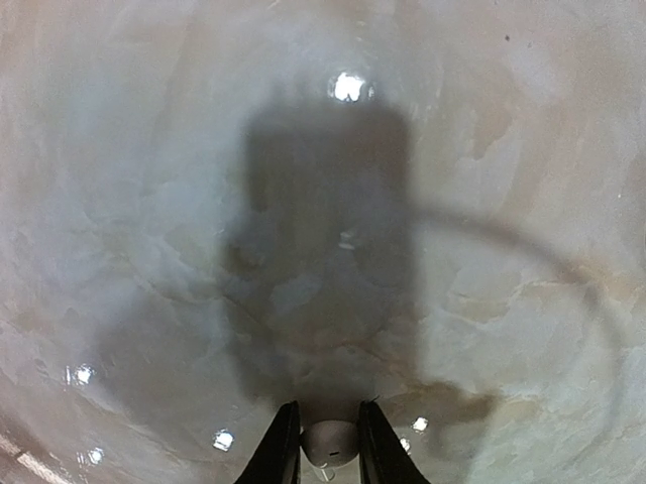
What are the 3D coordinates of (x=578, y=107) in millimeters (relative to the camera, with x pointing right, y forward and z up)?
(64, 66, 34)

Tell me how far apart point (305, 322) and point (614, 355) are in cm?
10.9

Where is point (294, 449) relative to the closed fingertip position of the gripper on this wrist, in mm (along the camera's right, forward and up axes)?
(-9, -12, -4)

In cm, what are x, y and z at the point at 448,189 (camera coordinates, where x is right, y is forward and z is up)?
(2.8, 7.4, 1.2)

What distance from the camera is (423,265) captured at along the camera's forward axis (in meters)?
0.08

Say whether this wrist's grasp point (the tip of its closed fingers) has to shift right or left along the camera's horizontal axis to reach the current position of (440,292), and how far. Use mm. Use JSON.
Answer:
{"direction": "right", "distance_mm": 27}

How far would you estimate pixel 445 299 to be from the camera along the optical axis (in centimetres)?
8.2

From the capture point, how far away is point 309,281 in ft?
0.27

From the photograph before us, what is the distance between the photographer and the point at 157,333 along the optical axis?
0.09 m

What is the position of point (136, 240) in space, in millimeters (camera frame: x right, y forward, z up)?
(-49, 80, 0)

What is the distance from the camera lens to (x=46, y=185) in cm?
7.7

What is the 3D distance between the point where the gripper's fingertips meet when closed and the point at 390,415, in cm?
1.9

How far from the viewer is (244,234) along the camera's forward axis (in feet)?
0.26

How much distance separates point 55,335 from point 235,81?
105 mm

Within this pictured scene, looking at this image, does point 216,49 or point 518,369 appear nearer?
point 216,49

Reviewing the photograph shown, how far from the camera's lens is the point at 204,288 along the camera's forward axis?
83mm

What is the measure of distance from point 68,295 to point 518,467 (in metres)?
0.18

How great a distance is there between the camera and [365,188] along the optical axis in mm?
75

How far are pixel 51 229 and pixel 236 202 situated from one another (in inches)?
2.43

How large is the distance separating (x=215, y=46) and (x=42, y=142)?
0.06 meters

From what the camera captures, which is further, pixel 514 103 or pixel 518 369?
pixel 518 369

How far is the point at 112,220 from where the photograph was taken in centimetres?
7.9

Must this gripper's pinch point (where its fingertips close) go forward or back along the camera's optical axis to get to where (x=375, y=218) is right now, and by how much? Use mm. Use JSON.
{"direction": "back", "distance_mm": 17}

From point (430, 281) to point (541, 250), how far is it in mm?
32
